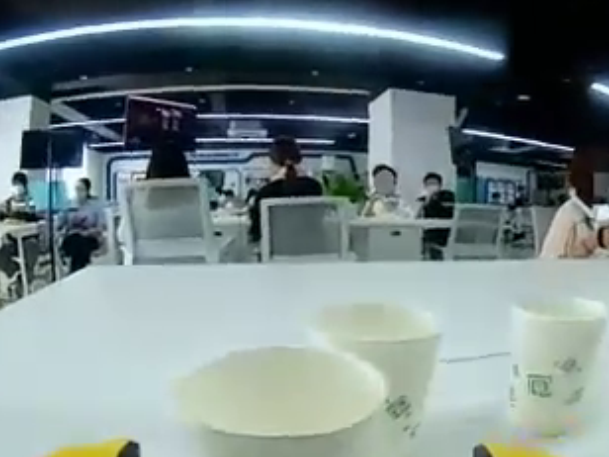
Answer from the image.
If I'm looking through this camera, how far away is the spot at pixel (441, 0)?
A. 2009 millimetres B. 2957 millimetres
B
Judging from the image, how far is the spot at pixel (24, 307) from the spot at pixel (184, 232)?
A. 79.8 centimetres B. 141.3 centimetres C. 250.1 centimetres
B
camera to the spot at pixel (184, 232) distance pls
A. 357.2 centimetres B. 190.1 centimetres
B
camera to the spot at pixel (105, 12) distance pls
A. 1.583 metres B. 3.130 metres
B
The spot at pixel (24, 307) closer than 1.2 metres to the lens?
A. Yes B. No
A
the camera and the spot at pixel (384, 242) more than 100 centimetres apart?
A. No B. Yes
B
